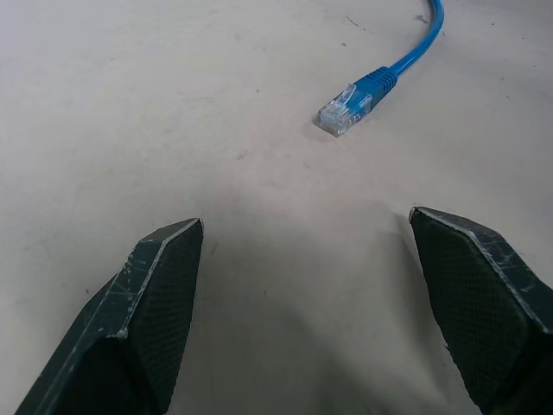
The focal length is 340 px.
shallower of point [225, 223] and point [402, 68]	point [225, 223]
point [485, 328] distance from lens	66 millimetres
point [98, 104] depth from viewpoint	140 millimetres
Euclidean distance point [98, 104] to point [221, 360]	114 millimetres
